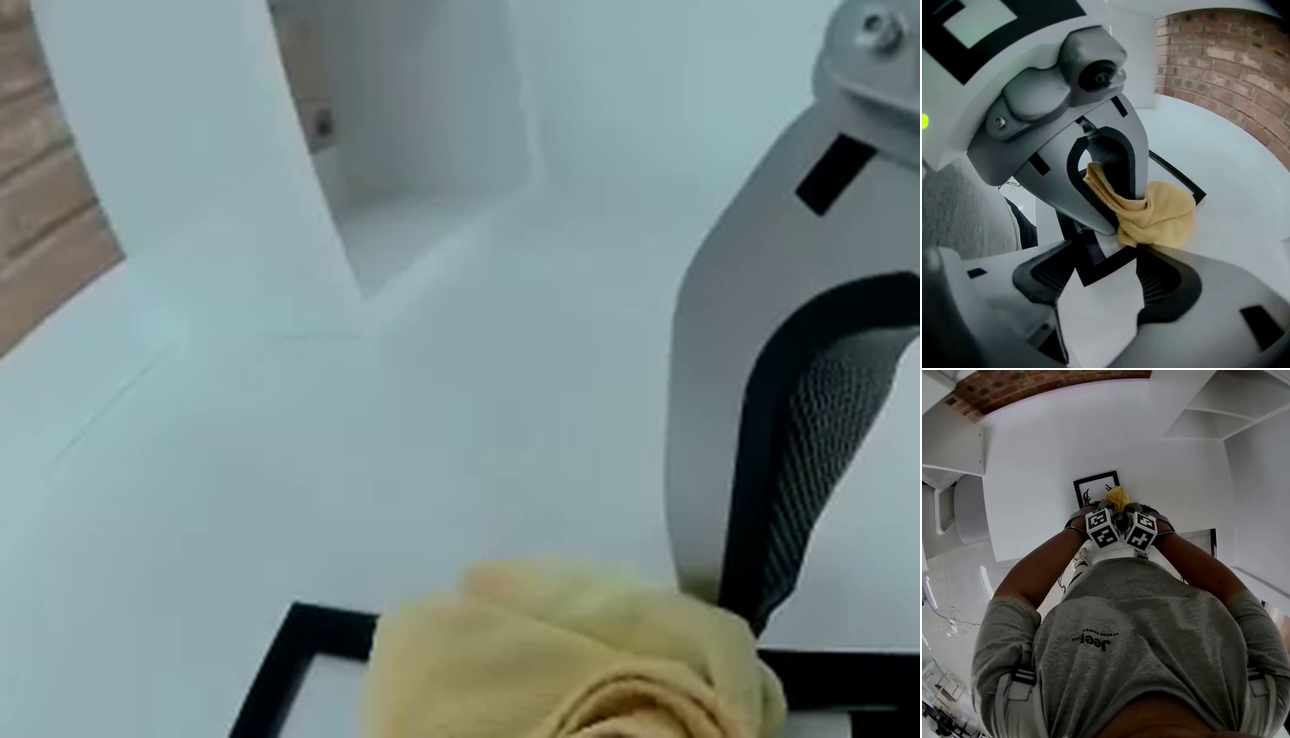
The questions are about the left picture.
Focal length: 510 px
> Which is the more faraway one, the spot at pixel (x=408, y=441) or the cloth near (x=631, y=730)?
The spot at pixel (x=408, y=441).
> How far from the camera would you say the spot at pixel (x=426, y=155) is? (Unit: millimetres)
557 mm.
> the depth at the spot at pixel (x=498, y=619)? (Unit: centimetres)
11.5 cm.
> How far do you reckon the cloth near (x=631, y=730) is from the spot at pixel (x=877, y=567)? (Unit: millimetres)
98 mm.
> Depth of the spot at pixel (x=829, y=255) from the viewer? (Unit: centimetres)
6.2 cm.
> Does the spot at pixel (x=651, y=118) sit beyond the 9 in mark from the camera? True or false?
True.
